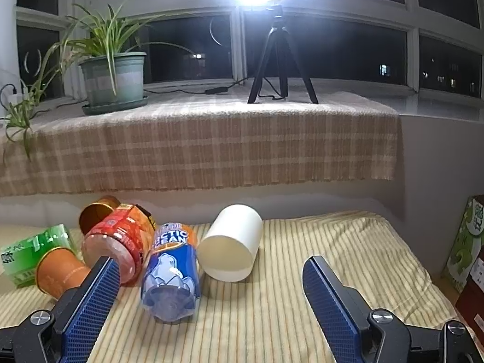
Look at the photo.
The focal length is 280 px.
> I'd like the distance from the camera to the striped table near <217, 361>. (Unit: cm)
23.9 cm
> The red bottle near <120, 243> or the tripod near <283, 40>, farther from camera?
the tripod
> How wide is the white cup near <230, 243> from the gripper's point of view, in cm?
6.9 cm
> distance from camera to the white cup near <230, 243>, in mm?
328 mm
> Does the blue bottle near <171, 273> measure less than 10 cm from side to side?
yes
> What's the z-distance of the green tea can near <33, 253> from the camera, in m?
0.337 m
